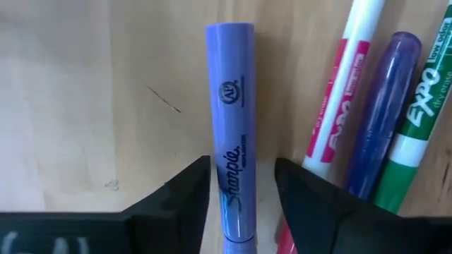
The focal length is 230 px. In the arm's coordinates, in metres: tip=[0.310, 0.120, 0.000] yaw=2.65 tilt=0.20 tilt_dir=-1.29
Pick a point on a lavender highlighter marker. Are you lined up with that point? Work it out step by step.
Lavender highlighter marker: at (232, 120)
Spot straight below the gripper: (248, 169)
Error right in the image ≈ -0.004 m
Error up in the image ≈ 0.027 m
Image right, in the arm's axes = (cos(yaw), sin(yaw)) = (cos(2.65), sin(2.65)) = (-0.882, 0.472)
Image up, in the arm's axes = (-sin(yaw), cos(yaw)) = (-0.472, -0.882)
Move = error right · image right + error up · image up = -0.004 · (-0.882, 0.472) + 0.027 · (-0.472, -0.882) = (-0.009, -0.026) m
New position = tip + move = (0.310, 0.120) + (-0.009, -0.026) = (0.301, 0.094) m
Length of the move = √((-0.009)² + (-0.026)²) = 0.028 m
Lined up (within 0.02 m)? 0.028 ≥ 0.02, so no
